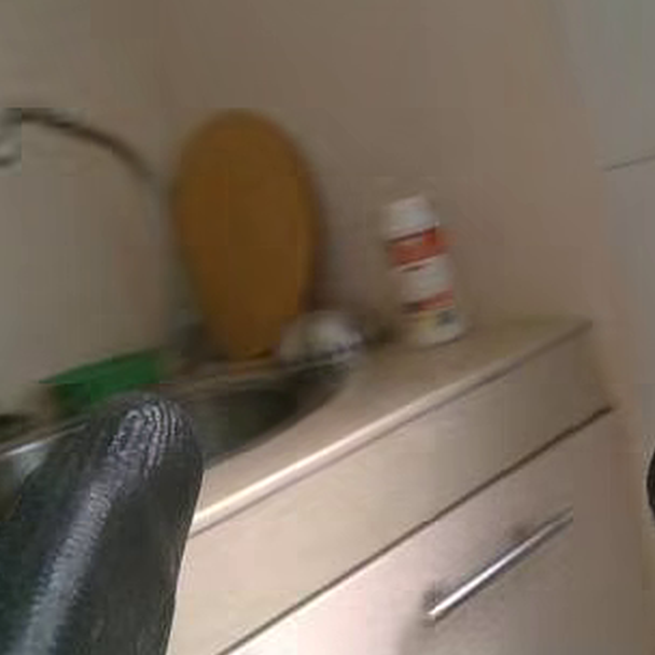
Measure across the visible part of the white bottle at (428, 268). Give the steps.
Physical size ≈ 5.3 cm
Opposite edges: (395, 277), (452, 263)
Apparent size = √((452 - 395)² + (277 - 263)²) = 59 px
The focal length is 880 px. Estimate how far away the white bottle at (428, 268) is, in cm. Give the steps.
Distance = focal length · physical size / apparent size = 880 · 5.3 / 59 = 79.1 cm
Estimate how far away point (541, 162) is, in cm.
78.1
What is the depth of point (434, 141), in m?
0.834
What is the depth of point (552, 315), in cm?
79.7
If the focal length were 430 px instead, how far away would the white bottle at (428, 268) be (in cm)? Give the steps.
Distance = focal length · physical size / apparent size = 430 · 5.3 / 59 = 38.6 cm
